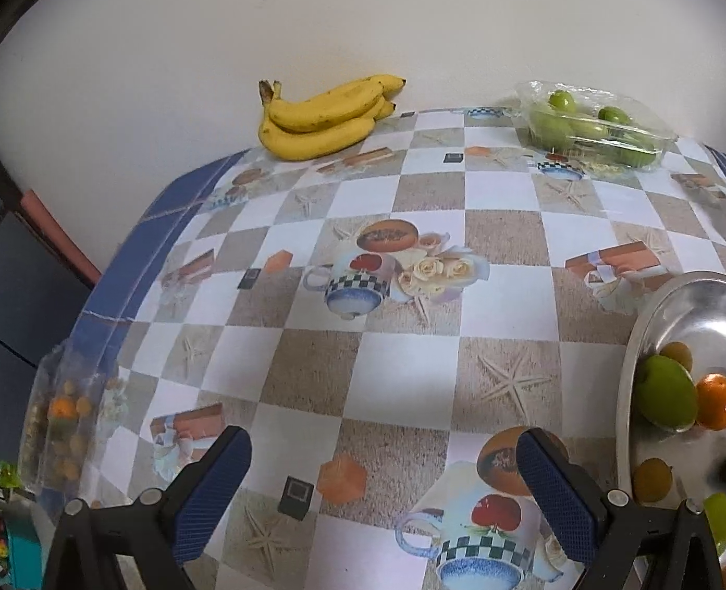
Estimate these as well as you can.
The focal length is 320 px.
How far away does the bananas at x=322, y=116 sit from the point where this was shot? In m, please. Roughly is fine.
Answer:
The bananas at x=322, y=116 has a depth from the camera of 0.37 m.
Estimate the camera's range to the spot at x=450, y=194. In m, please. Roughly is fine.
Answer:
Seen from the camera, the spot at x=450, y=194 lies at a depth of 0.28 m.
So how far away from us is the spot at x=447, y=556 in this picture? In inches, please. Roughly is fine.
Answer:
Measured from the camera, the spot at x=447, y=556 is 5 in away.
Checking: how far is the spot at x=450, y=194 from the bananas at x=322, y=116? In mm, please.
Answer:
As the crow flies, the spot at x=450, y=194 to the bananas at x=322, y=116 is 216 mm.
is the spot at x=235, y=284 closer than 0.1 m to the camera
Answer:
no
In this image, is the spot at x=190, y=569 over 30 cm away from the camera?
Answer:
no
